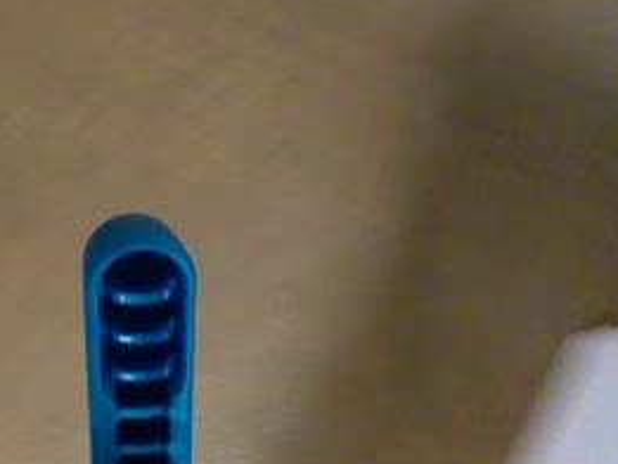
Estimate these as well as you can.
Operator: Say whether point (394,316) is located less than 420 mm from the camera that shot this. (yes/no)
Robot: Yes.
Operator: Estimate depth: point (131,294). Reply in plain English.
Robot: Relative to the camera, point (131,294) sits at a depth of 70 mm.
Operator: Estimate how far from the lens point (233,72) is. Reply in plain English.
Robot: Point (233,72) lies at roughly 202 mm from the camera.
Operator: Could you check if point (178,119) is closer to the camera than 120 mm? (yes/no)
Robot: No.
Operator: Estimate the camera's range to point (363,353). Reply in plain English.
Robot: Measured from the camera, point (363,353) is 218 mm away.
